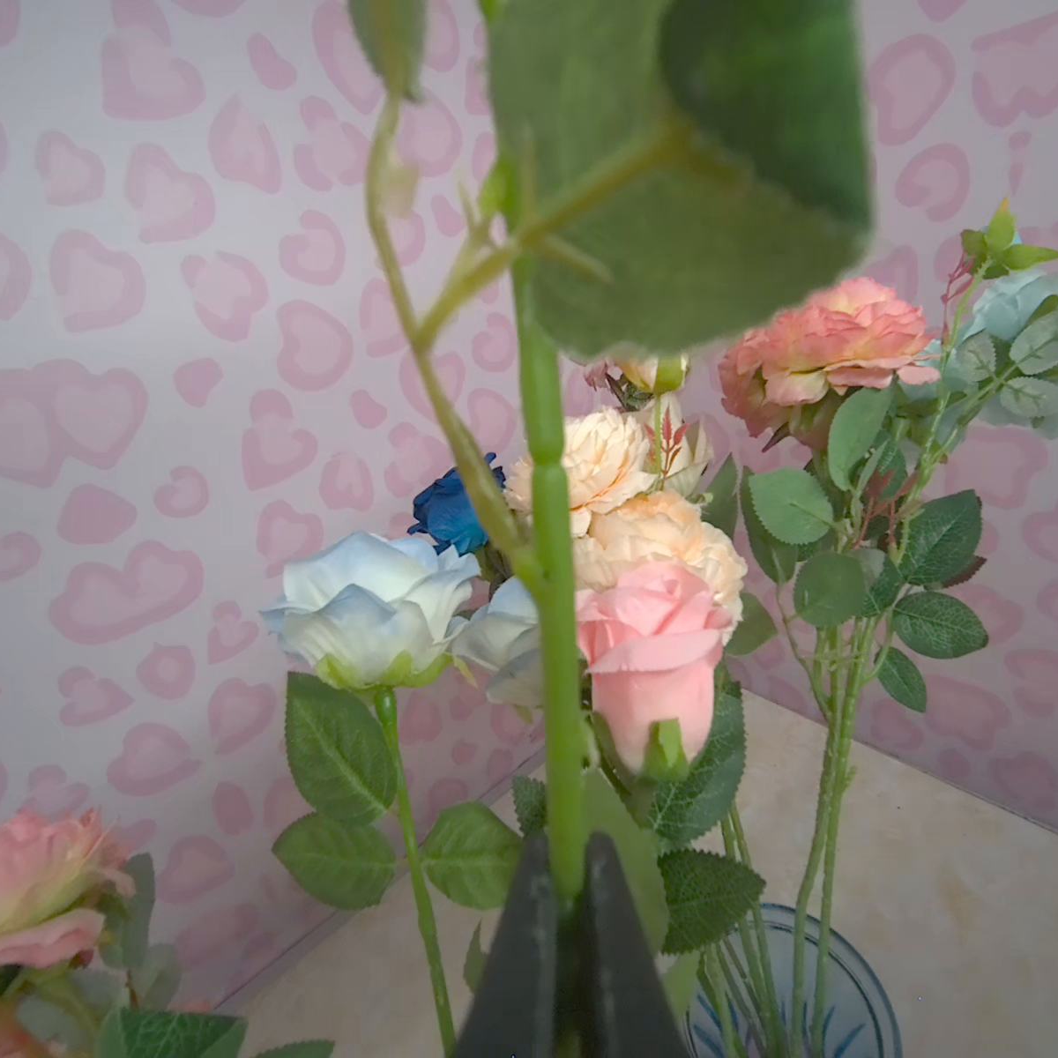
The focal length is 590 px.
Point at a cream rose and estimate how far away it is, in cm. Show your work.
Pixel: (654, 531)
Edge pixels: (590, 528), (743, 580)
Size in the image = sqrt((743 - 590)**2 + (580 - 528)**2) = 162 px
Actual size ~ 6.5 cm
Distance = focal length * actual size / size in the image = 590 * 6.5 / 162 = 23.7 cm
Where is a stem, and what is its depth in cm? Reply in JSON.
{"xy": [384, 696], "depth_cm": 22.2}
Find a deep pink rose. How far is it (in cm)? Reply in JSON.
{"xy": [649, 626], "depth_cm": 17.2}
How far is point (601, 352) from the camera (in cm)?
7.4
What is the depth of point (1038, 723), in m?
0.599
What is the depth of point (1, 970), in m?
0.166
